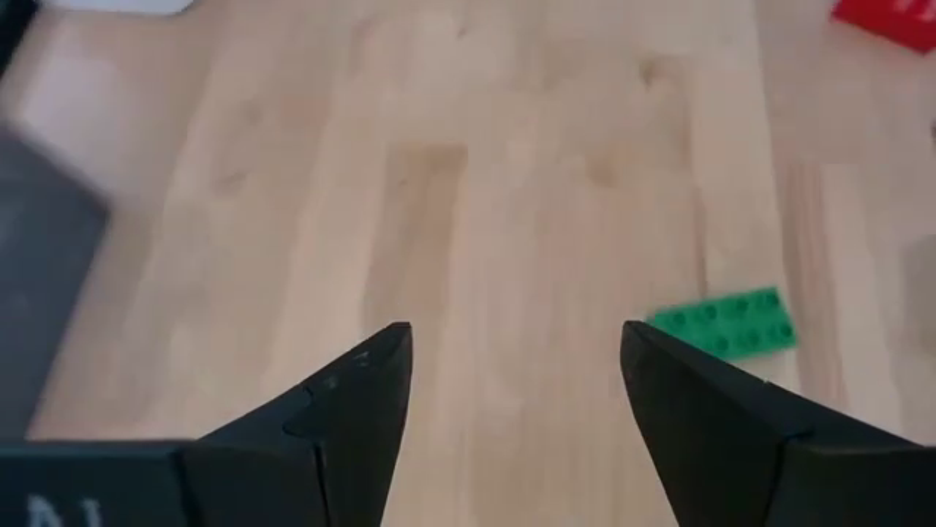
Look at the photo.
How much do the fingers need to go left or right to get in line with the green block? A rough figure will do. Spell it out.

Right twelve centimetres

From the fingertips, how far forward (along the gripper axis) is the green block? A rough figure will do. Spell it out.

Eleven centimetres

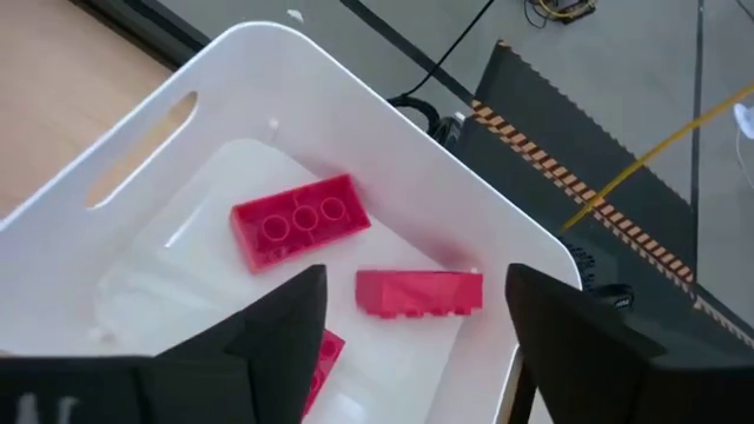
How much do the fingers need to go left or right to get in line with the red block located at (284, 224)? A rough figure will do. Spell it out.

Left five centimetres

From the fingertips, how far forward (along the gripper axis) is the red block located at (284, 224)? A rough figure will do. Spell it out.

Seven centimetres

